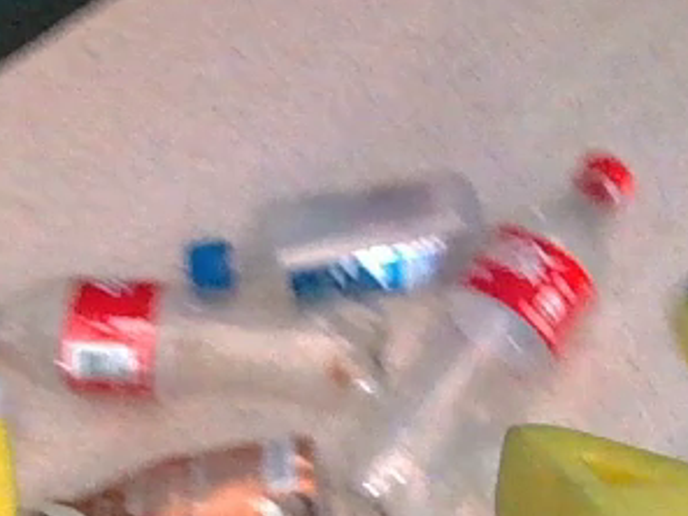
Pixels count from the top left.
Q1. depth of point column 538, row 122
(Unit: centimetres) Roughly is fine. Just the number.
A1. 60

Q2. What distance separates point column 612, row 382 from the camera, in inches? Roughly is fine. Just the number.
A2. 20

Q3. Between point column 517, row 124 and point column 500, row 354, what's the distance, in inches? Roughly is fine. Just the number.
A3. 8

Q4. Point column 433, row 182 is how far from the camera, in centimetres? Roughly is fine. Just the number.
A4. 51

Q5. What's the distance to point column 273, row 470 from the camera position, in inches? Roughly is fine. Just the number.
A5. 17

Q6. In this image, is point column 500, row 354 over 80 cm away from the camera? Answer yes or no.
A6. No

